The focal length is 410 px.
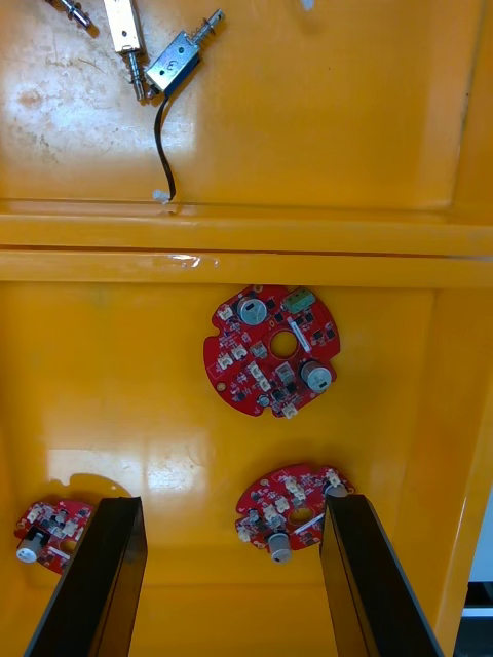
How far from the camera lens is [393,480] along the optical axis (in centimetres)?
31.0

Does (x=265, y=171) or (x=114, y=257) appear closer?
(x=114, y=257)

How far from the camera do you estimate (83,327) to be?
0.267 metres

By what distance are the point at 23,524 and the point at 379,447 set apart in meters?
0.274

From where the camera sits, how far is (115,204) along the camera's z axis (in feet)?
0.803

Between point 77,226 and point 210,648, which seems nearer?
point 77,226

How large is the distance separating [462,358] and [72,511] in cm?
28.5

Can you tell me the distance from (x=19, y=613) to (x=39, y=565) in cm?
3.3

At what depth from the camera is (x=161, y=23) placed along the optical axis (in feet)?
0.719

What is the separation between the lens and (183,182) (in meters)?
0.244

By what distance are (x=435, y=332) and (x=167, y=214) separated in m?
0.190

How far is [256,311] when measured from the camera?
249 mm

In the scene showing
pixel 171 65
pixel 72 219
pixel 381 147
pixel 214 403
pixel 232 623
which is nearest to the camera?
pixel 72 219

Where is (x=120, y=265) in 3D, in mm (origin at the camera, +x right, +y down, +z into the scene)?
(-56, -25, 193)

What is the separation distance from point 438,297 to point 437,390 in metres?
0.062

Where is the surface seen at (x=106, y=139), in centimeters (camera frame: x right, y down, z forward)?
(-7.7, -10.6, 23.6)

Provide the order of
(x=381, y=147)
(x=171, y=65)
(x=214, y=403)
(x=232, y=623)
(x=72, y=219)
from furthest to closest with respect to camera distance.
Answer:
1. (x=232, y=623)
2. (x=214, y=403)
3. (x=381, y=147)
4. (x=171, y=65)
5. (x=72, y=219)

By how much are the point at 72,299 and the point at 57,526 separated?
17.3 centimetres

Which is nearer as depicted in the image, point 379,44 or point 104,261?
point 104,261

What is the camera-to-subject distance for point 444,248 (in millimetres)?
195

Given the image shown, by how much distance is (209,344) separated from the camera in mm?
259

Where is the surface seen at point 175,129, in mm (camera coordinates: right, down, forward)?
(-36, -111, 235)

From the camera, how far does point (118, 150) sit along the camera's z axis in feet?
0.780
